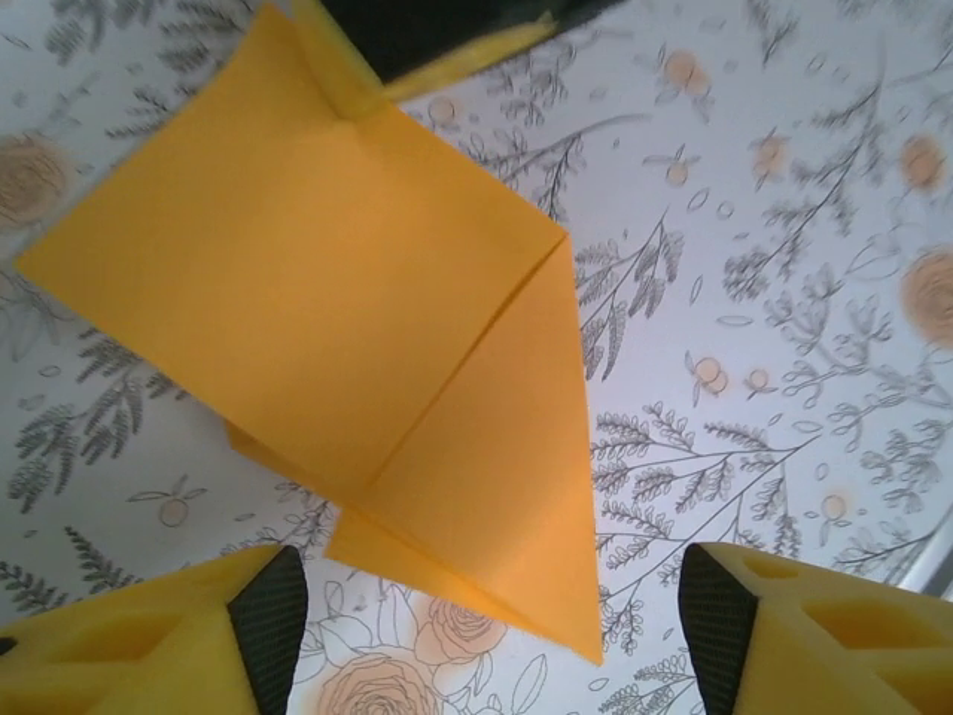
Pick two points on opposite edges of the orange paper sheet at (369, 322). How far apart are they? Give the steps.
Physical size ≈ 16.2 cm
Edge pixels: (163, 131), (593, 530)
Apparent size = √((593 - 163)² + (530 - 131)²) = 587 px
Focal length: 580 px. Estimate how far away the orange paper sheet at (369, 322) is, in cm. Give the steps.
Depth = focal length · physical size / apparent size = 580 · 16.2 / 587 = 16.0 cm
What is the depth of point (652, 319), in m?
0.209
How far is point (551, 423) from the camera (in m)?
0.162
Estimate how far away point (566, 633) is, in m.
0.170
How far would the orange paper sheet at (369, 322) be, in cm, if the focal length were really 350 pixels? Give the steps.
Depth = focal length · physical size / apparent size = 350 · 16.2 / 587 = 9.7 cm
